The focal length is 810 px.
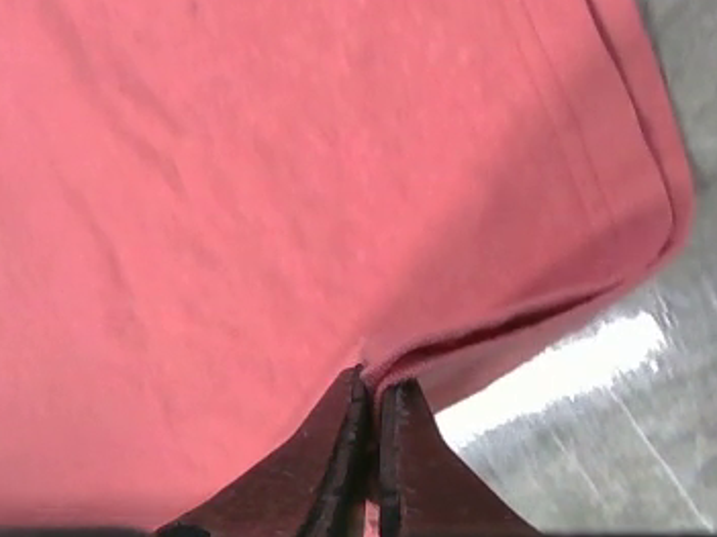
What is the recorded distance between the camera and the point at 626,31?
19.5 cm

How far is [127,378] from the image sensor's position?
303mm

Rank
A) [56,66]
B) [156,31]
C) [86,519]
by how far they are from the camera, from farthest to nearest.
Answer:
[86,519] → [56,66] → [156,31]

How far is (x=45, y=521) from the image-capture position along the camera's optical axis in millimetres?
352

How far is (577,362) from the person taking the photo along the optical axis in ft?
0.74

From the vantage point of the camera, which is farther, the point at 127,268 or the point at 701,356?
the point at 127,268

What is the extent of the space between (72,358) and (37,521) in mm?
92

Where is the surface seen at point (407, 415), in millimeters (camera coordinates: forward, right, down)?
(116, 7, 21)

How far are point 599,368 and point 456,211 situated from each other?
60mm

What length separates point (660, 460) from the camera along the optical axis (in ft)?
0.73

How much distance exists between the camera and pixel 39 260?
0.30 metres

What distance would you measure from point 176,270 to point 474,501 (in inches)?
8.23

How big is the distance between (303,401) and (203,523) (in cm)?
19.2

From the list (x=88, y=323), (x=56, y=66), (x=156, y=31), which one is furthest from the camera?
(x=88, y=323)

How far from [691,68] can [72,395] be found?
0.823 feet

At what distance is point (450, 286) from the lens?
23.5 centimetres

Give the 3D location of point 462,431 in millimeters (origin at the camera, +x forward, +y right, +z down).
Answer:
(247, 33, 51)

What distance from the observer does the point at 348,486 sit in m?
0.09

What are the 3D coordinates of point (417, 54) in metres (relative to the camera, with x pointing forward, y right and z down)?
(0.220, 0.016, -0.058)

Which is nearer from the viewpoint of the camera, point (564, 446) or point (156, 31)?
point (564, 446)

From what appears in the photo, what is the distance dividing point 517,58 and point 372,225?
6.5cm

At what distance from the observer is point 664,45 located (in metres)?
0.19

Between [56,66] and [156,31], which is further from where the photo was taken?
[56,66]
